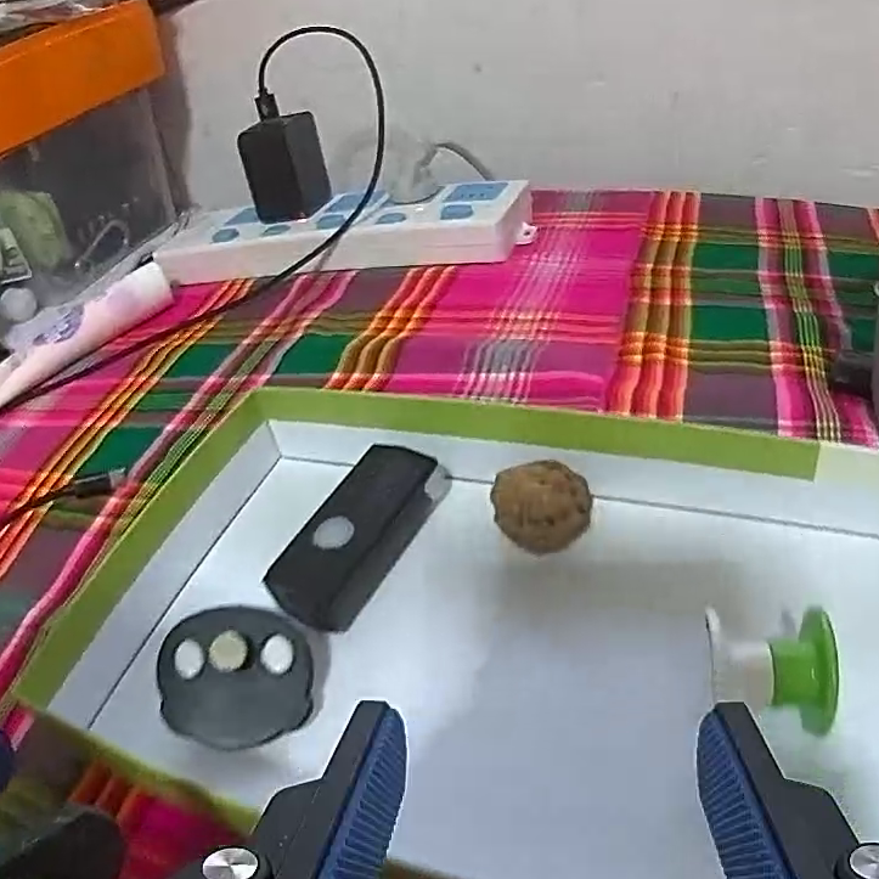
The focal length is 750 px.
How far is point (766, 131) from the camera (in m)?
0.467
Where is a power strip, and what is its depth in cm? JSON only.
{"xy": [366, 236], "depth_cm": 40.0}
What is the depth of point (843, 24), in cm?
39.6
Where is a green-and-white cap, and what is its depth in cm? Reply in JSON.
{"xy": [779, 672], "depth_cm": 16.8}
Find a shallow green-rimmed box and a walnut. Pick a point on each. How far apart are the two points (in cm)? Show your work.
Shallow green-rimmed box: pixel (550, 428), depth ≈ 23.4 cm
Walnut: pixel (542, 506), depth ≈ 21.7 cm
Difference across the image ≈ 2.5 cm
Depth difference = 23.4 − 21.7 = 1.7 cm
Straight-line distance = √(difference across the image² + depth difference²) = √(2.5² + 1.7²) = 3.0 cm
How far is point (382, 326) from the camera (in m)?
0.357
